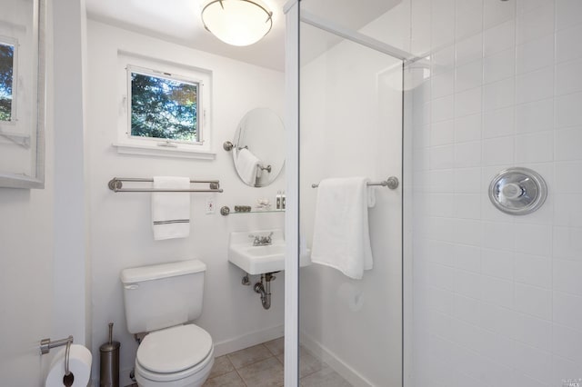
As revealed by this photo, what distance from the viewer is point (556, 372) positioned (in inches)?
34.9

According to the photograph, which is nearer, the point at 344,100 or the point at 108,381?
the point at 344,100

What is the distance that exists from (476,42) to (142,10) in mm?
1729

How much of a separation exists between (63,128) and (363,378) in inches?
69.2

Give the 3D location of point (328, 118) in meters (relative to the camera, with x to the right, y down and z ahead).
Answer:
(0.16, -0.32, 1.17)

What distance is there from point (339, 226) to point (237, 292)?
4.34 feet

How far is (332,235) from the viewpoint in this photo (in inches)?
48.7

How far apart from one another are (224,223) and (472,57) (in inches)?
70.8

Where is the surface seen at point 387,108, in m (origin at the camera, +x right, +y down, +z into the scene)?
(0.45, -0.40, 1.28)

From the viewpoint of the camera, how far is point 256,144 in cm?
226

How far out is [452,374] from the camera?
3.80ft

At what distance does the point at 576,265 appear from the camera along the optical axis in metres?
0.85

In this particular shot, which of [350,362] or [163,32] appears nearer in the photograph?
[350,362]

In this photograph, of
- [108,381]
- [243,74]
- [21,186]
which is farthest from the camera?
[243,74]

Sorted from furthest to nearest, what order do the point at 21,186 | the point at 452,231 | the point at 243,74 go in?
the point at 243,74
the point at 452,231
the point at 21,186

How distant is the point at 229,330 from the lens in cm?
216

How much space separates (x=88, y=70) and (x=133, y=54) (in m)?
0.30

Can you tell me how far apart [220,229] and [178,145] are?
695 mm

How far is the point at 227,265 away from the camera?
2160 mm

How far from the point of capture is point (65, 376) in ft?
2.64

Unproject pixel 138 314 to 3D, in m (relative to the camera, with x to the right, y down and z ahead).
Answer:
(-0.92, 0.74, 1.66)

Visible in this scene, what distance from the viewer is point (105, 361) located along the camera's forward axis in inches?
65.0

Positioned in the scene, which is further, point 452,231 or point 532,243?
point 452,231
